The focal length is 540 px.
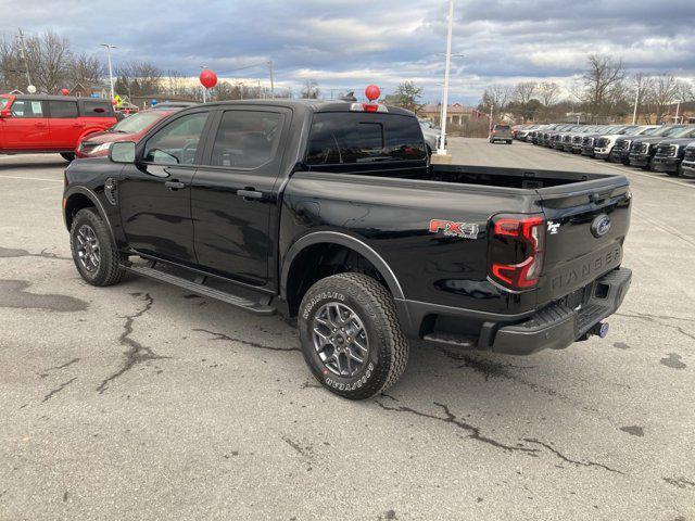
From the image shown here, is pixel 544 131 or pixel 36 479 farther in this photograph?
pixel 544 131

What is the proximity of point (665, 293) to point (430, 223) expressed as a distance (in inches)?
157

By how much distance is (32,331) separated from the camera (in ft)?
14.4

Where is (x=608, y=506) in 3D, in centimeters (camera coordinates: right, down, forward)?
(122, 114, 253)

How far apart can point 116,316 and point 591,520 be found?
3.94m

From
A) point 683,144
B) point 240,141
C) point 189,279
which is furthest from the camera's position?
point 683,144

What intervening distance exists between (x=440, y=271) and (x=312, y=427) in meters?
1.17

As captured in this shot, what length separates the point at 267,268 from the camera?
378 centimetres

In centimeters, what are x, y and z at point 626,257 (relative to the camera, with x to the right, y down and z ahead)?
(363, -4, 707)

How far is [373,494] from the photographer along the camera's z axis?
259cm

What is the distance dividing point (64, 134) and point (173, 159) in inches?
516

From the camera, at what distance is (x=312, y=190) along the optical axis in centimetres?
345

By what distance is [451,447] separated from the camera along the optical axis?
2.98 m

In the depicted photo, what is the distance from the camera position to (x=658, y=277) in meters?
6.22

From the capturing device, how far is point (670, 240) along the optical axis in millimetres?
8203

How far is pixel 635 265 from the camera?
265 inches

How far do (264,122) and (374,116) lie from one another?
89cm

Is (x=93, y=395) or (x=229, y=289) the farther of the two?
(x=229, y=289)

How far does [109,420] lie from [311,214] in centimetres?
169

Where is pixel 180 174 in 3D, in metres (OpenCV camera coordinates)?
(-1.32, -0.68, 4.30)

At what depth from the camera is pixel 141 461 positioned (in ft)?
9.10

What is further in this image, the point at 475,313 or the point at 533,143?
the point at 533,143

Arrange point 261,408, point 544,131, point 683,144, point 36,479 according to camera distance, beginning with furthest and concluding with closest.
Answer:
point 544,131 → point 683,144 → point 261,408 → point 36,479
